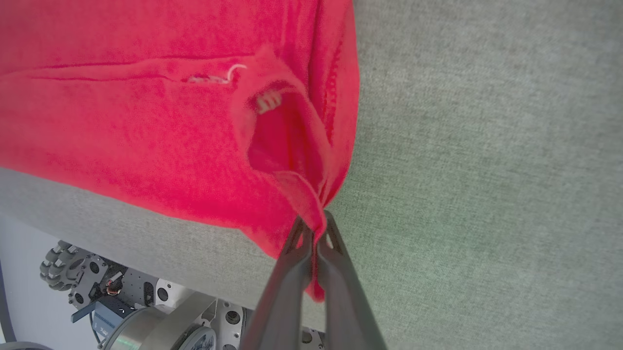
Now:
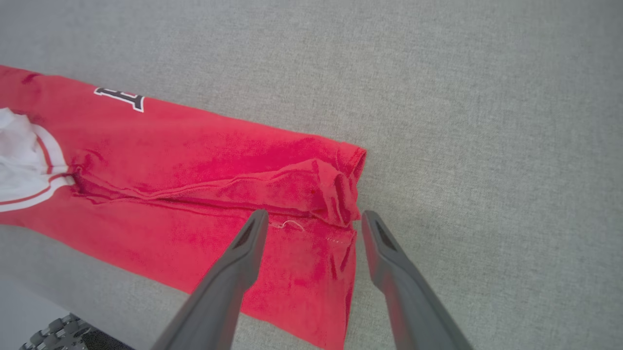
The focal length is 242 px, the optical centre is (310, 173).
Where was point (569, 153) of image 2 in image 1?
out of view
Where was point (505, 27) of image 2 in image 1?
out of view
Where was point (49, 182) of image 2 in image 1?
out of view
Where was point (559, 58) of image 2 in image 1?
out of view
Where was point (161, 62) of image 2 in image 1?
out of view
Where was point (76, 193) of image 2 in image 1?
out of view
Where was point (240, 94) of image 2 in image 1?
out of view
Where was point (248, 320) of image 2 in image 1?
[218, 225]
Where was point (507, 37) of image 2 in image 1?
out of view
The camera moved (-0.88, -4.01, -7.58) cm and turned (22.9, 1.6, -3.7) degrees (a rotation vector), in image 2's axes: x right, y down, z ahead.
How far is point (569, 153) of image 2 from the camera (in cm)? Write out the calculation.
In image 1: out of view, so can't triangulate
Depth ≈ 17.2 cm
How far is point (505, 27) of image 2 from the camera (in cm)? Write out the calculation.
In image 1: out of view, so can't triangulate
Depth ≈ 20.7 cm
